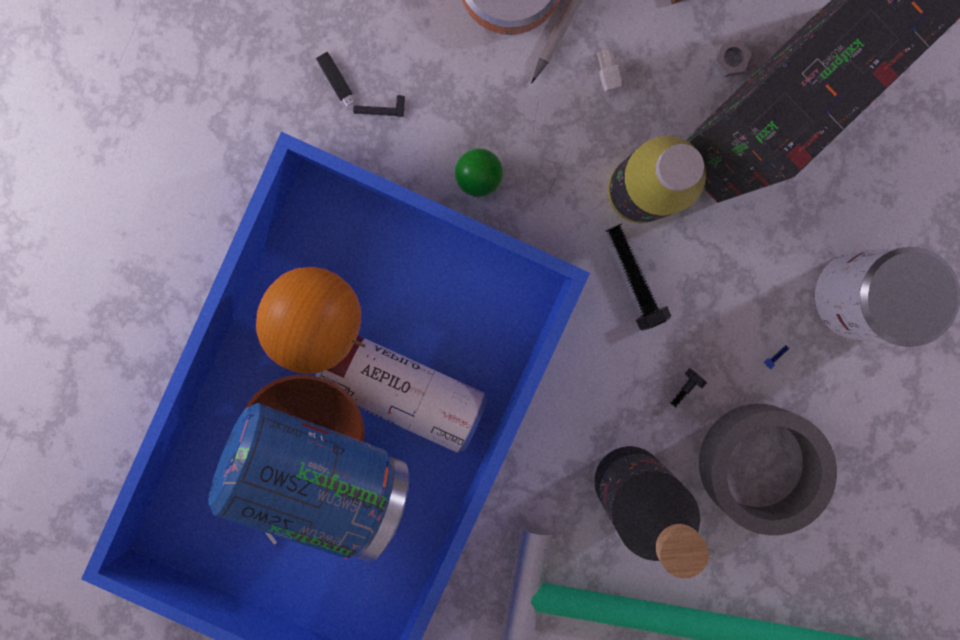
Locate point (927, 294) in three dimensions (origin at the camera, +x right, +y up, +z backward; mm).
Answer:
(328, 19, -741)

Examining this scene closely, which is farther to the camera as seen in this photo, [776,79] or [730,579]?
[730,579]

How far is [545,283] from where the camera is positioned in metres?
0.848

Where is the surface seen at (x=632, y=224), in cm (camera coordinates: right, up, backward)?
(12.8, 8.0, -84.9)

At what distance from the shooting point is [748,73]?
0.844 m

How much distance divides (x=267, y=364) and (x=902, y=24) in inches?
21.32

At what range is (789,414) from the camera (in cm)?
80.7

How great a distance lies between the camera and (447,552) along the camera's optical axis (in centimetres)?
78.4

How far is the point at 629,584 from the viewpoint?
2.822 feet

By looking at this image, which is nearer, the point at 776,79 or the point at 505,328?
the point at 776,79

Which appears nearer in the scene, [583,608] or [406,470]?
[406,470]

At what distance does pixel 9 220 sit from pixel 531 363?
454mm

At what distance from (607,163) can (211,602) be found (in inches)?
19.18

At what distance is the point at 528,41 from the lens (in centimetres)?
84.3

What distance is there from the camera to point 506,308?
0.848 meters

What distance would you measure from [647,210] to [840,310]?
0.183 metres

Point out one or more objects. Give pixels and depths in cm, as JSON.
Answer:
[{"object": "can", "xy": [409, 394], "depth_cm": 79.8}]

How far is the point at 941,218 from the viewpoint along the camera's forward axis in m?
0.849
